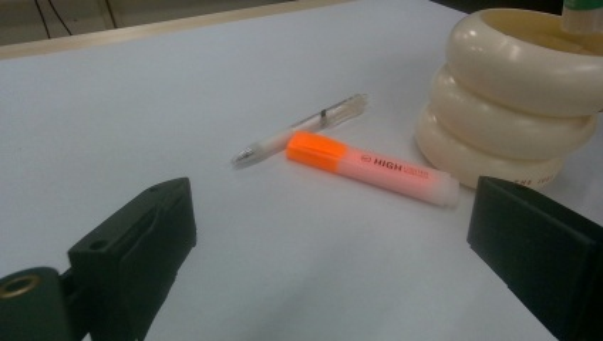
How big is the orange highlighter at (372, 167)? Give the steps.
Physical size ≈ 12.1 cm
Edge pixels: (289, 143), (458, 193)
Size in the image = √((458 - 289)² + (193 - 143)²) = 176 px
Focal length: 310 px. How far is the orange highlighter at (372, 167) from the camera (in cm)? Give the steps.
Distance from the camera = focal length × physical size / size in the image = 310 × 12.1 / 176 = 21.3 cm
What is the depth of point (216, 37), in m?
0.377
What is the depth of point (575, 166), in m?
0.251
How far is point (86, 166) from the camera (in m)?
0.212
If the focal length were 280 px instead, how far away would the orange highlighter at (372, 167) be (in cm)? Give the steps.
Distance from the camera = focal length × physical size / size in the image = 280 × 12.1 / 176 = 19.2 cm
